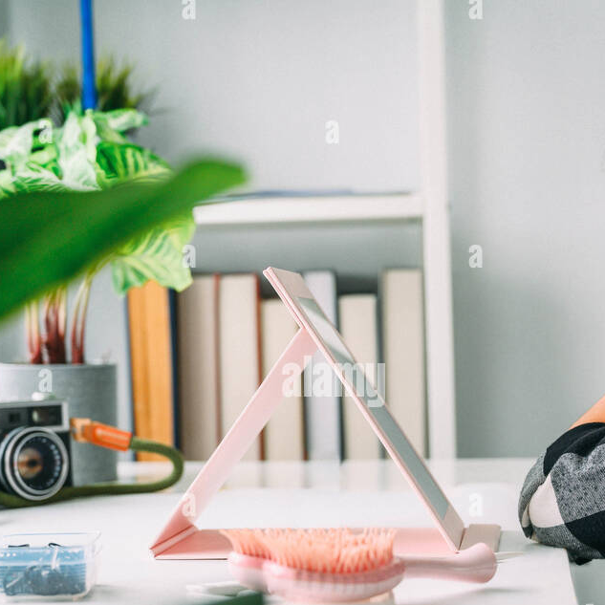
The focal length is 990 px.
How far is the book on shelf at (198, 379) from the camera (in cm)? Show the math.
Edges: (195, 276), (199, 460)
Actual size ≈ 25.8 cm
Size in pixels = √((199 − 195)² + (460 − 276)²) = 184 px
Depth = focal length × actual size / size in pixels = 990 × 25.8 / 184 = 138.8 cm
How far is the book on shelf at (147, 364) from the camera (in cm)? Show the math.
Edges: (147, 283), (156, 441)
Actual size ≈ 22.0 cm
Size in pixels = √((156 − 147)² + (441 − 283)²) = 158 px
Depth = focal length × actual size / size in pixels = 990 × 22.0 / 158 = 137.8 cm
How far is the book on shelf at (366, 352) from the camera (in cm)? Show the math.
Edges: (357, 294), (363, 460)
Actual size ≈ 22.7 cm
Size in pixels = √((363 − 357)² + (460 − 294)²) = 166 px
Depth = focal length × actual size / size in pixels = 990 × 22.7 / 166 = 135.4 cm
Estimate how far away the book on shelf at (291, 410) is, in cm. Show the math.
Edges: (277, 298), (281, 461)
Actual size ≈ 22.8 cm
Size in pixels = √((281 − 277)² + (461 − 298)²) = 163 px
Depth = focal length × actual size / size in pixels = 990 × 22.8 / 163 = 138.5 cm
